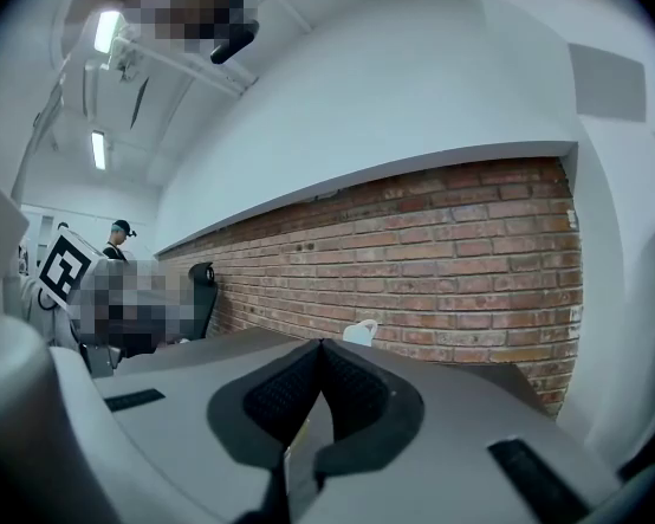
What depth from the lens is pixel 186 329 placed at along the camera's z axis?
105.9 centimetres

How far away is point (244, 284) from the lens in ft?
3.571

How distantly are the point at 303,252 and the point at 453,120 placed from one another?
2.568 ft

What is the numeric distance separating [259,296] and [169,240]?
76.68 inches

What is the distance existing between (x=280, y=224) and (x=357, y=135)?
58.4 cm

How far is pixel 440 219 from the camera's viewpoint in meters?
0.538

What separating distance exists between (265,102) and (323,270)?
1222mm

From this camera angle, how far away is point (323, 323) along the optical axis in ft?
2.491

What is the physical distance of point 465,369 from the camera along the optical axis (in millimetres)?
425

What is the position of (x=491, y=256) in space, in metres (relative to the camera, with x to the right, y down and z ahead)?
(0.515, -0.012, 0.448)

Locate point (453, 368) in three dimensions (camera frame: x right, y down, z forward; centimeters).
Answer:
(38.8, 33.5, 44.7)

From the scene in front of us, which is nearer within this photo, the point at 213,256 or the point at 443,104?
the point at 443,104

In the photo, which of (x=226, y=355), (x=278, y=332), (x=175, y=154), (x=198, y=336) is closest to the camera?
(x=226, y=355)

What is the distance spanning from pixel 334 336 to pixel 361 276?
282 millimetres

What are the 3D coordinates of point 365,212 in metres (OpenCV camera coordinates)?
(0.153, -0.197, 0.685)

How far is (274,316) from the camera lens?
36.30 inches

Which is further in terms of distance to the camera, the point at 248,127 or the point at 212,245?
the point at 212,245

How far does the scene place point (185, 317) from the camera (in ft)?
3.654

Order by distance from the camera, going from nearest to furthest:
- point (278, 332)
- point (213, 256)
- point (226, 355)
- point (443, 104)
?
point (443, 104)
point (226, 355)
point (278, 332)
point (213, 256)

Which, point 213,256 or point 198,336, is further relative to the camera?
point 213,256

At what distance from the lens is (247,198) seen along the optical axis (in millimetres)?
905

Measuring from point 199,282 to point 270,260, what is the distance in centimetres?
67.2

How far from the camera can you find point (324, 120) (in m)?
0.649
